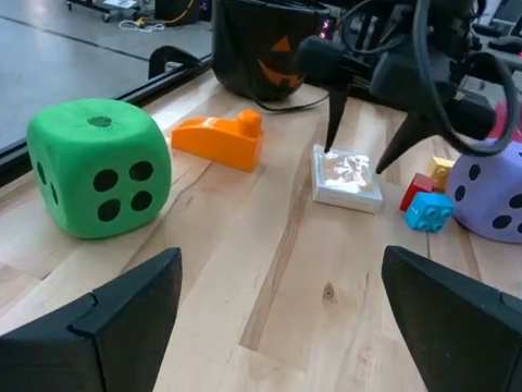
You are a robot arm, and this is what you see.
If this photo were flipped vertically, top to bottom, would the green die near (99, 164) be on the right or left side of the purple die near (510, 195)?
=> Left
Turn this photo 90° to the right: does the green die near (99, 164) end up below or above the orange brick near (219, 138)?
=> Above
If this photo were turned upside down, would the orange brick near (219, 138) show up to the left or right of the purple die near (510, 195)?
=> Right
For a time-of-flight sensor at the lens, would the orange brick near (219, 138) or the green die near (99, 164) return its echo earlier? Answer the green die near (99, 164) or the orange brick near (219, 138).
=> The green die
